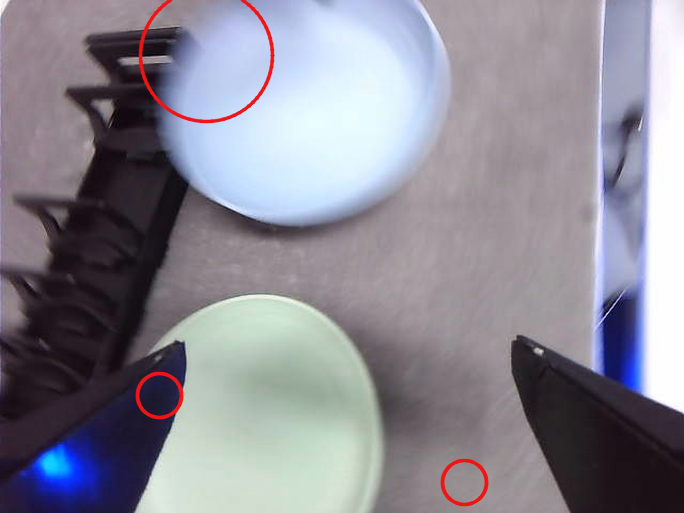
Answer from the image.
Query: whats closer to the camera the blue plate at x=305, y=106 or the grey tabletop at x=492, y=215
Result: The grey tabletop.
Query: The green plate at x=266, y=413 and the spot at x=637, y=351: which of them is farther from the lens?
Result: The green plate at x=266, y=413.
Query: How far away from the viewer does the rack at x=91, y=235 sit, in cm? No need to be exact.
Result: 44cm.
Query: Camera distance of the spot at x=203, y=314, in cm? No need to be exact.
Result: 38cm.
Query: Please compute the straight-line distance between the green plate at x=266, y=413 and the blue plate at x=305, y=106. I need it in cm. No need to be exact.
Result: 26cm.
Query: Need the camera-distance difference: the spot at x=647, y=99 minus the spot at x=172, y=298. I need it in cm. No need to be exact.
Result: -8cm.
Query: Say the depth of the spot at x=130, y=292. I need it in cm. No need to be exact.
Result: 41cm.
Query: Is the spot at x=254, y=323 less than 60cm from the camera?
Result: Yes.
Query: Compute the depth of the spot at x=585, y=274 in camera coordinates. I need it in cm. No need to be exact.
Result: 32cm.
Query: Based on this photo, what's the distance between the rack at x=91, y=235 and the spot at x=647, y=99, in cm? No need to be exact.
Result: 47cm.
